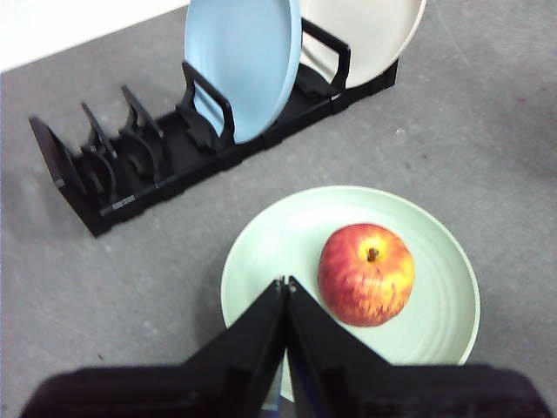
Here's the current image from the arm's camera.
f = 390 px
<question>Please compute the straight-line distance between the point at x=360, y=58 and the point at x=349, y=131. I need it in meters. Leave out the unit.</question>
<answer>0.089</answer>
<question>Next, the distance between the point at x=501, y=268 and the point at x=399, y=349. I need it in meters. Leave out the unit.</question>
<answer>0.122</answer>
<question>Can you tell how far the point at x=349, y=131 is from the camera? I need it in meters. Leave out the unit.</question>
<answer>0.476</answer>
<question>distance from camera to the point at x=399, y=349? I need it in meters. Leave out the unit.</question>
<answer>0.299</answer>
